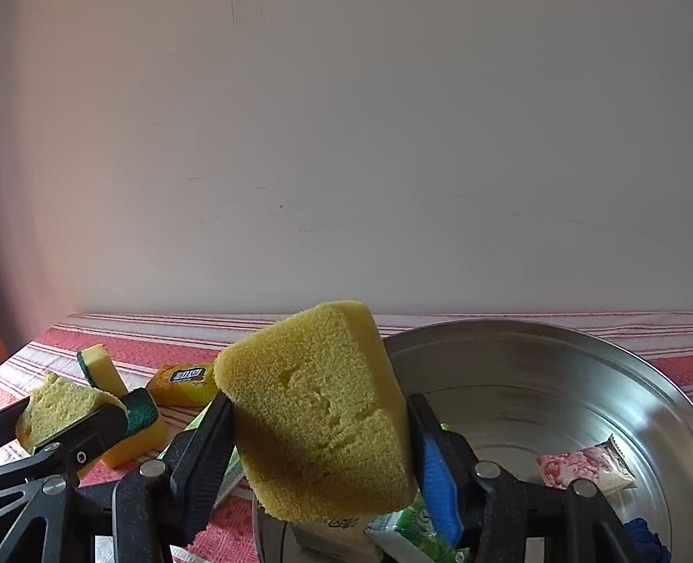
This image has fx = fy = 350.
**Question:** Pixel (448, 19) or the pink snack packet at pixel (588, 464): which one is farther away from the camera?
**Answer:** Looks like pixel (448, 19).

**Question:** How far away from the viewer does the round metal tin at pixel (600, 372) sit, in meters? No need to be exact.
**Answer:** Close to 0.21 meters.

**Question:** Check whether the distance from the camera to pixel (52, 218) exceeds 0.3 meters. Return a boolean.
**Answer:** True

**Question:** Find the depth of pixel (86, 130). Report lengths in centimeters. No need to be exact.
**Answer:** Approximately 40 centimeters.

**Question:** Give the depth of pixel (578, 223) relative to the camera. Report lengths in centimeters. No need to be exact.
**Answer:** Around 35 centimeters.

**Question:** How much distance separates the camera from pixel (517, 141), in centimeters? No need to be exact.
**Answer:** Roughly 33 centimeters.

